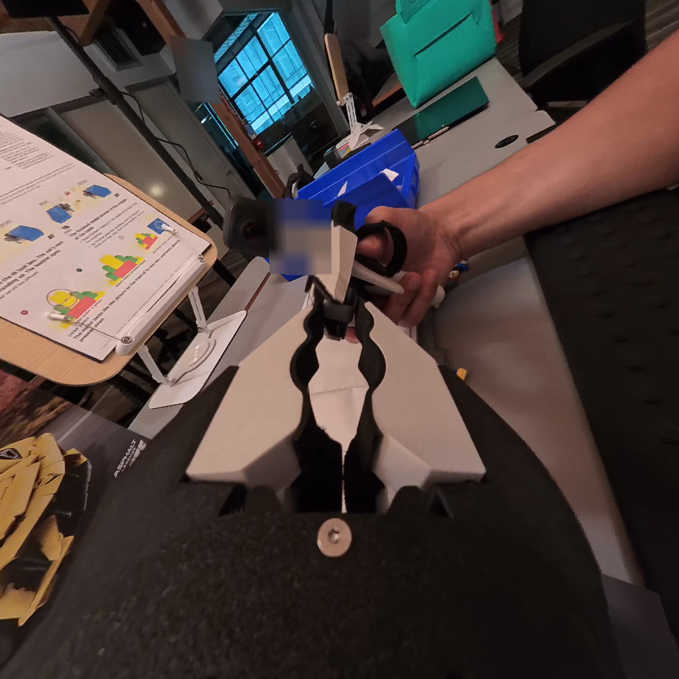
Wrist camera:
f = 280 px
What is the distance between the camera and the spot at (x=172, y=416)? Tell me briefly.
Around 47.4 cm.
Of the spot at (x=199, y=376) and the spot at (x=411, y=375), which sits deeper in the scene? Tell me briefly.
My answer is the spot at (x=199, y=376).
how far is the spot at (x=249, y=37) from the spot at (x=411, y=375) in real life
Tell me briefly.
Looks like 734.9 cm.
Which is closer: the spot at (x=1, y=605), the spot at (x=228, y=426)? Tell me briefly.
The spot at (x=228, y=426) is the nearer one.
